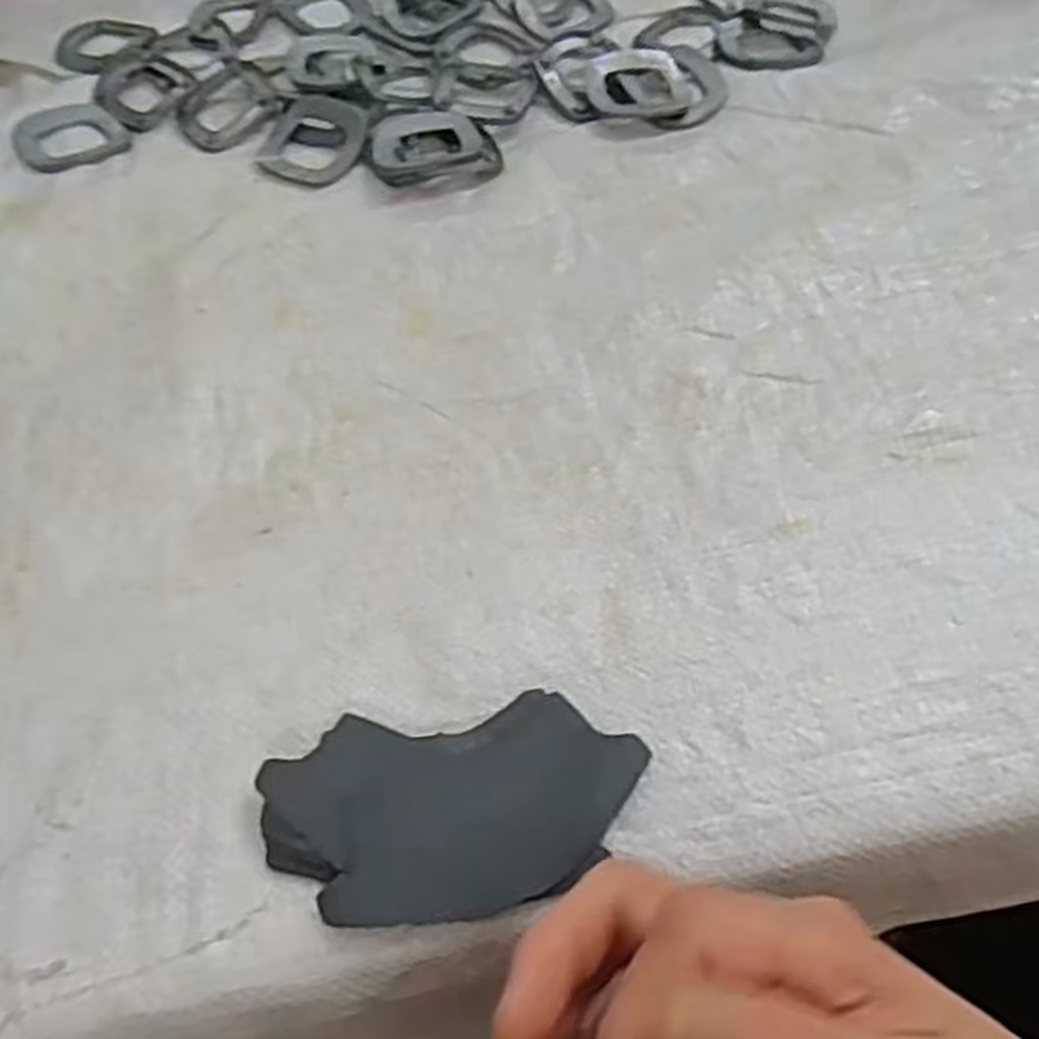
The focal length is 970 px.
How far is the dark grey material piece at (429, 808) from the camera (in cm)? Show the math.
Endpoints: (260, 818), (650, 763)
Real span ≈ 13.9 cm
Apparent span = sqrt((650 - 260)^2 + (818 - 763)^2) = 394 px
Depth = focal length * real span / apparent span = 970 * 13.9 / 394 = 34.2 cm
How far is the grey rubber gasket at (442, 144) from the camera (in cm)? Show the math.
Endpoints: (365, 159), (495, 143)
Real span ≈ 7.6 cm
Apparent span = sqrt((495 - 365)^2 + (159 - 143)^2) = 131 px
Depth = focal length * real span / apparent span = 970 * 7.6 / 131 = 56.3 cm
